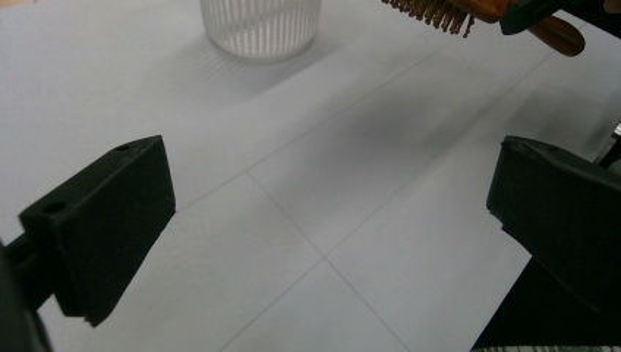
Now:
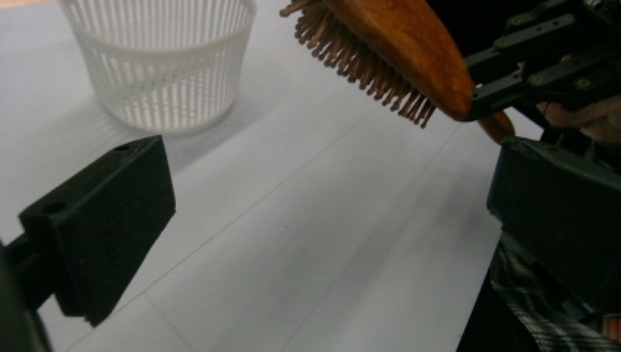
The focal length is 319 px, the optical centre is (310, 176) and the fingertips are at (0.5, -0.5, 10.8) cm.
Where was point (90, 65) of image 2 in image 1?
[202, 6]
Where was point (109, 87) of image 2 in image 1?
[215, 25]
